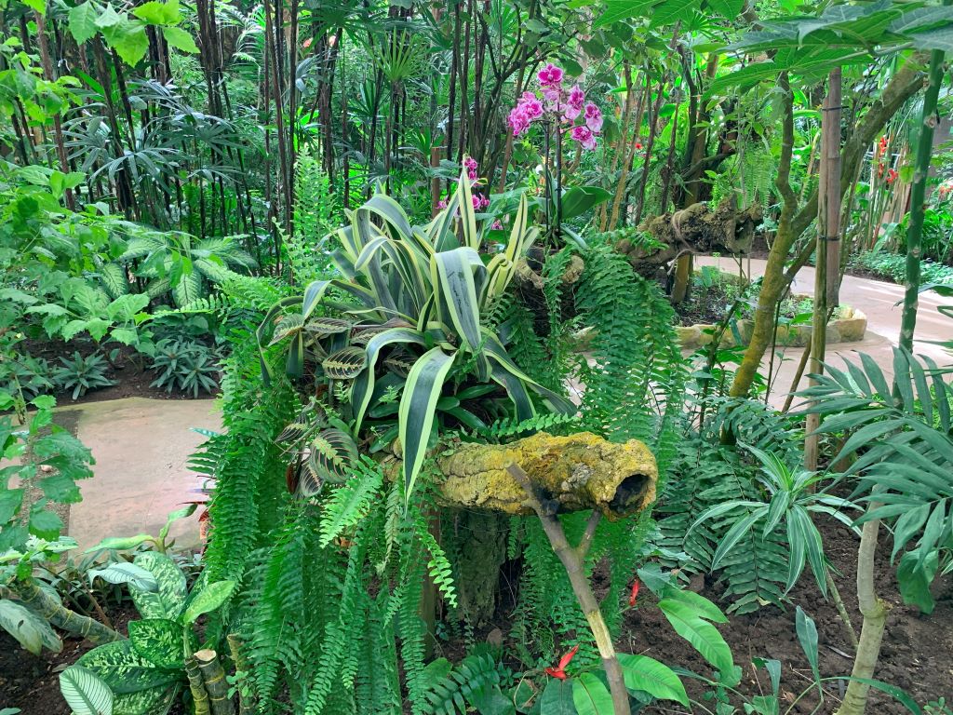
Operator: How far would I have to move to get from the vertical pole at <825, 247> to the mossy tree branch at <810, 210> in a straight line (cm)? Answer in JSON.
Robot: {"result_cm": 22.4}
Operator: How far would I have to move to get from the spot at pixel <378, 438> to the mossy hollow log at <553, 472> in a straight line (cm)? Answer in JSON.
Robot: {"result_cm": 53.3}
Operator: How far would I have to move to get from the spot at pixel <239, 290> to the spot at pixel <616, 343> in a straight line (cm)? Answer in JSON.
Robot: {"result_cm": 104.1}
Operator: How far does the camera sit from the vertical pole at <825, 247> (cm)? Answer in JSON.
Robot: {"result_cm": 324.3}
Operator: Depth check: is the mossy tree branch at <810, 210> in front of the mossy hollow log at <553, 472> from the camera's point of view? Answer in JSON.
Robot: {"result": false}
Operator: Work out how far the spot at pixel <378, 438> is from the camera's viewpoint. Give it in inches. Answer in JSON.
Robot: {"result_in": 93.8}
